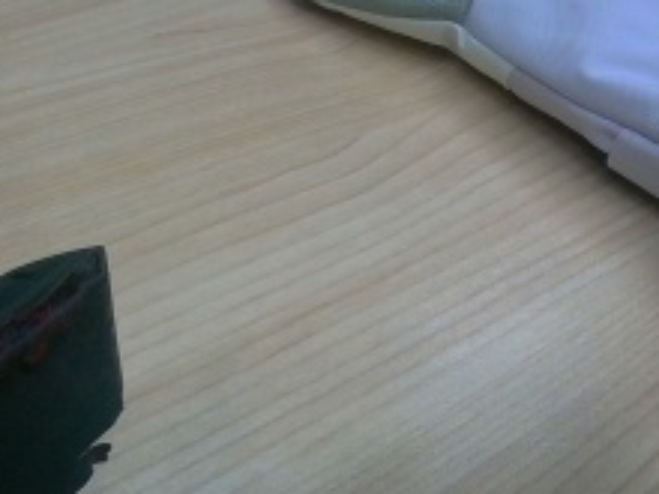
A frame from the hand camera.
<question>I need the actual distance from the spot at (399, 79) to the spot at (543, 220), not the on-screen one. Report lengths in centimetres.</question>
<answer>Best guess: 7.7 centimetres.</answer>
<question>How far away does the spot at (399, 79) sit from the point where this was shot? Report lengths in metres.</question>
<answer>Around 0.217 metres.</answer>
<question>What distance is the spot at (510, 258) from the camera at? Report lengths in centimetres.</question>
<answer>It's about 15.8 centimetres away.</answer>
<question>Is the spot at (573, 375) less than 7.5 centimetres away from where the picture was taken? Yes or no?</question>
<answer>no</answer>
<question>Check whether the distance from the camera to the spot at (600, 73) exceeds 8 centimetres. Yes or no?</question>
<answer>yes</answer>
